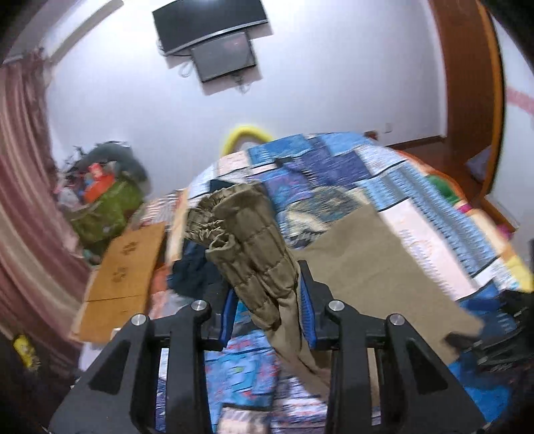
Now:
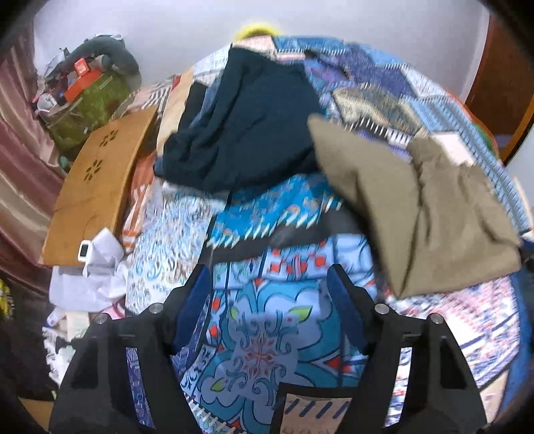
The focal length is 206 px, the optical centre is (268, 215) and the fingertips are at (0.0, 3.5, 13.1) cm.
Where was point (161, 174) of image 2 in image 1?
[172, 287]
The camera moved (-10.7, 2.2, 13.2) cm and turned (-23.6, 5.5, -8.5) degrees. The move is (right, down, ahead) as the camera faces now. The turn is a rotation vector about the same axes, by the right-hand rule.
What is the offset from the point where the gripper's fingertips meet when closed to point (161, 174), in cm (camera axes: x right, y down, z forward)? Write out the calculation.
Same point in image 1: (172, 287)
Lens distortion: too large to triangulate
Depth by eye ≈ 29.2 cm
Right of the camera ≈ -17.0 cm
Down from the camera ≈ -6.5 cm
From the fingertips = (right, down, depth) - fingertips = (-17.0, -6.5, 29.2) - (0.0, 3.5, 13.1) = (-17.0, -10.0, 16.1) cm
If I closed now, would that point be between the fingertips? no
